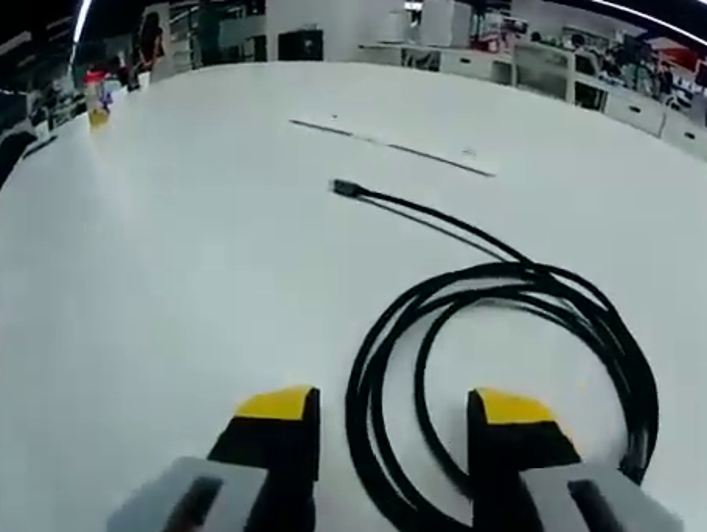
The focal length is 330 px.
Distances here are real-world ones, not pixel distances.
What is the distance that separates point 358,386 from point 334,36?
310.4 cm

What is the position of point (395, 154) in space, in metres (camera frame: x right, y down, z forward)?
(0.043, -0.117, 0.330)

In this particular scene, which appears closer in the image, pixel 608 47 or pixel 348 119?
pixel 348 119

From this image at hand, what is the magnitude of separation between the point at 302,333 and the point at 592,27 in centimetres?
659.0

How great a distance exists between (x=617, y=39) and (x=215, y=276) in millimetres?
6609

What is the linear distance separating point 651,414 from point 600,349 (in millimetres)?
51

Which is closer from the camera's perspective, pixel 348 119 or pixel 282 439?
pixel 282 439

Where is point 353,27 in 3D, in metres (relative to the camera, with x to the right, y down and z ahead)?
(-0.066, -2.181, 2.439)

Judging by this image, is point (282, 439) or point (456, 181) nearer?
point (282, 439)

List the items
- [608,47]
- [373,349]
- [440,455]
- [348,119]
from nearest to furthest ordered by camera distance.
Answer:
[440,455]
[373,349]
[348,119]
[608,47]

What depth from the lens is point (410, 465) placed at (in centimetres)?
11.1

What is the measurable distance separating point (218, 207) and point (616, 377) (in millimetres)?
309

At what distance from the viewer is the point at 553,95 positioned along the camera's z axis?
1.442 m

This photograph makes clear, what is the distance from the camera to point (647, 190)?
28.0 centimetres

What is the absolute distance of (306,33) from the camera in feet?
7.727

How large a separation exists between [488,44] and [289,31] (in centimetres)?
178.4

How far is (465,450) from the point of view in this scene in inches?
4.45

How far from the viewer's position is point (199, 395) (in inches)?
5.40

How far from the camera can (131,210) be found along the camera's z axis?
0.904ft

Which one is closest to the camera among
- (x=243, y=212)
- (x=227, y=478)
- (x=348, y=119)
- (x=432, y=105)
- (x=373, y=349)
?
(x=227, y=478)

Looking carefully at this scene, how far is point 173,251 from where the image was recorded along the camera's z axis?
22.2 centimetres

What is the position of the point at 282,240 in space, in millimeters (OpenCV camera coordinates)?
(-50, -17, 224)

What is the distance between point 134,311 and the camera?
0.177 metres
